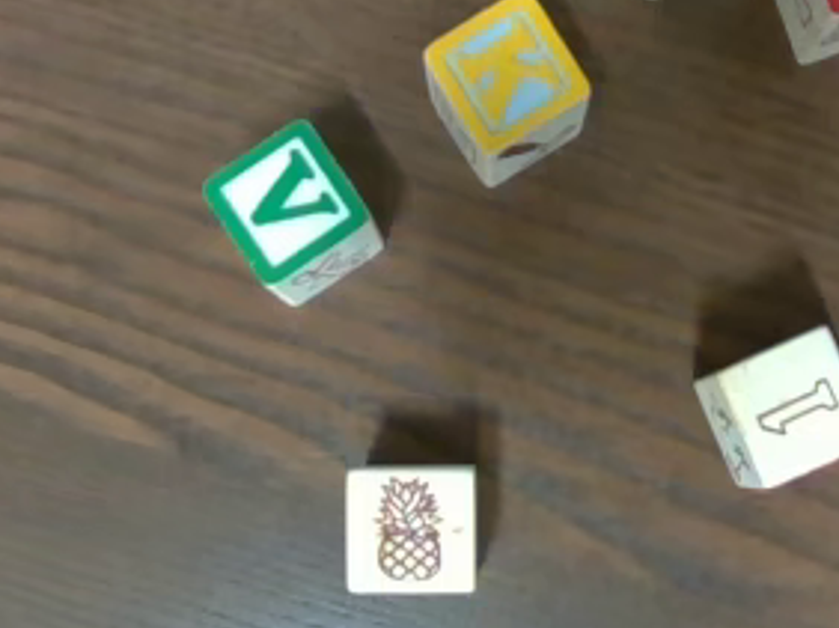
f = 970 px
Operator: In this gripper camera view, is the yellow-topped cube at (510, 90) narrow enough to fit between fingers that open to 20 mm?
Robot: No
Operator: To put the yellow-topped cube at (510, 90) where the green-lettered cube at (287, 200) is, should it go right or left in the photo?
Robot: Left
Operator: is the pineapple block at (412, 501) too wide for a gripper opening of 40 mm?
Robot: No
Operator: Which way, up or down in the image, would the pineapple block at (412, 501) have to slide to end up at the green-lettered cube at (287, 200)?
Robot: Up
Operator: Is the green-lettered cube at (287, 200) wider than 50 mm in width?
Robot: No
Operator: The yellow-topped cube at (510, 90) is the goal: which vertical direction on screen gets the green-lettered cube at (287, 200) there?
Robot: Up
